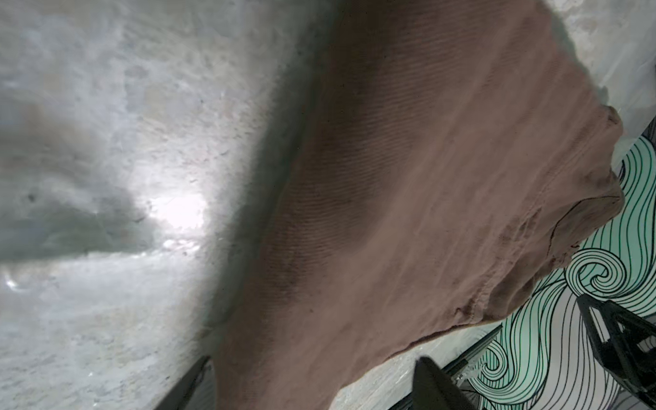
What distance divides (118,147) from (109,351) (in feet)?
0.237

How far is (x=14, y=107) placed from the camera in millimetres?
62

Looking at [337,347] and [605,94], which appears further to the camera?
[605,94]

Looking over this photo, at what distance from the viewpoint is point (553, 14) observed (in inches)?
7.15

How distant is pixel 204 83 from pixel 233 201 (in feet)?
0.130

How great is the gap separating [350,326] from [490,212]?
4.90 inches

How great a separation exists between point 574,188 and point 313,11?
14.92 inches

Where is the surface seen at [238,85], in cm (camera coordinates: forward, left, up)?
(8.9, 2.6, 3.1)

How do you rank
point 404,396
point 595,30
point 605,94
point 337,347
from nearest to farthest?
point 337,347
point 595,30
point 605,94
point 404,396

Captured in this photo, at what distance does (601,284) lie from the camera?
0.731 metres

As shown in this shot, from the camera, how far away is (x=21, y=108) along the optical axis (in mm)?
62

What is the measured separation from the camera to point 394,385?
428 mm

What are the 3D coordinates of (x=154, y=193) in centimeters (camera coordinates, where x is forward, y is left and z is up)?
(9.0, 5.0, 0.3)

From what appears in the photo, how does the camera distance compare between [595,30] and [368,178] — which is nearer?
[368,178]

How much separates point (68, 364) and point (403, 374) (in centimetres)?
40.4

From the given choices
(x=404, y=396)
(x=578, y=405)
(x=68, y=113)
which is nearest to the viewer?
(x=68, y=113)

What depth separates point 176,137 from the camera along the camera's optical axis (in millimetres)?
85

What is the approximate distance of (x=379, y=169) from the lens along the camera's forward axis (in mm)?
97

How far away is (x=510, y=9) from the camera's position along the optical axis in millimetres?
91

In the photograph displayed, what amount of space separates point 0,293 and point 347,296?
10.7 cm

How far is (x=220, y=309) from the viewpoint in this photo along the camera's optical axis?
0.136 meters

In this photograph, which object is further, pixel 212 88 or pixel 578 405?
pixel 578 405

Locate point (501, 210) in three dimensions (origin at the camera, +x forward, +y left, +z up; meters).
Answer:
(0.235, -0.122, -0.003)
